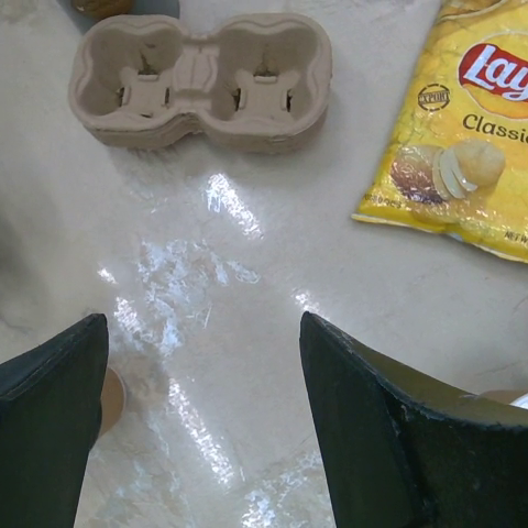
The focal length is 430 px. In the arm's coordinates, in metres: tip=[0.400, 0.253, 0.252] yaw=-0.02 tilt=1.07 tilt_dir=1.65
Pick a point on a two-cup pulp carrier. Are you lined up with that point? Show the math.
Two-cup pulp carrier: at (200, 79)
Going straight down, the gripper lands at: (256, 340)
Offset right in the image ~ -0.033 m
Offset up in the image ~ 0.203 m
Image right, in the arm's axes = (cos(yaw), sin(yaw)) = (cos(-0.02), sin(-0.02)) = (1.000, -0.020)
Image up, in the arm's axes = (-sin(yaw), cos(yaw)) = (0.020, 1.000)
Move = offset right * image right + offset up * image up = -0.033 * (1.000, -0.020) + 0.203 * (0.020, 1.000) = (-0.029, 0.204) m
Goal = tip + move = (0.400, 0.253) + (-0.029, 0.204) = (0.371, 0.457) m
Length of the move = sqrt((-0.029)**2 + 0.204**2) = 0.206 m
Lined up (within 0.02 m)? 0.206 >= 0.02, so no
